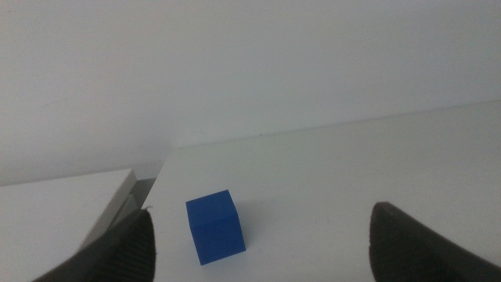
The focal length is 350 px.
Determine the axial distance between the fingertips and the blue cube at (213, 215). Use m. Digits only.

0.211

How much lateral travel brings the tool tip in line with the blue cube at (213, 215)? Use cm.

left by 4.3

